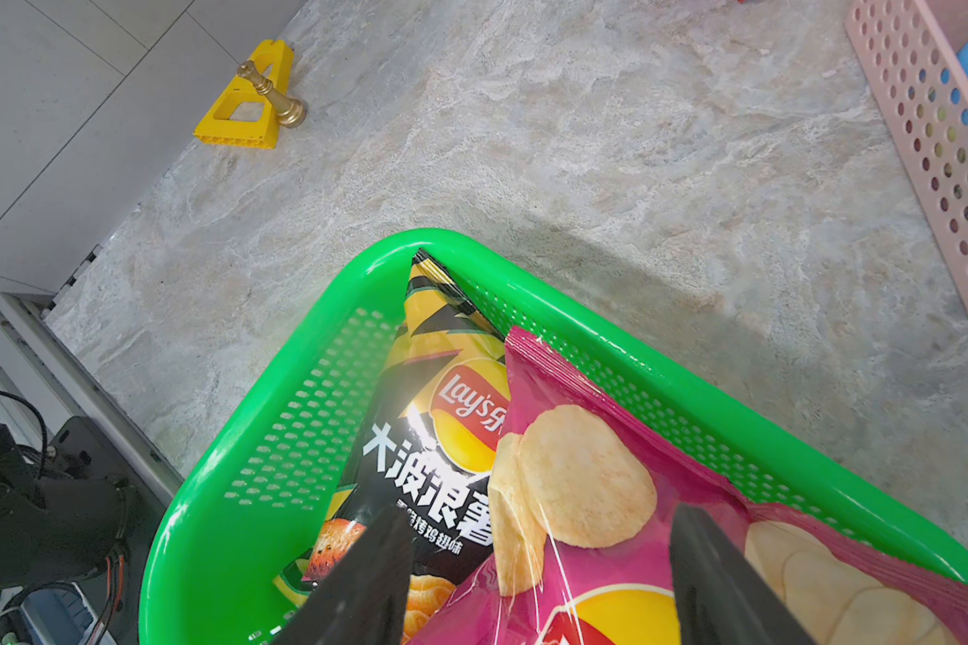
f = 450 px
Q1. gripper has to go right for the green basket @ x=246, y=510? Return JSON.
A1. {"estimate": false}

Q2. gripper has to go right for the magenta bag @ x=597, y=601? Return JSON.
A2. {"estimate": true}

Q3. By how much should the gripper move forward to bring its tips level with the magenta bag (cm)? Return JSON.
A3. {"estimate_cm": 3.2}

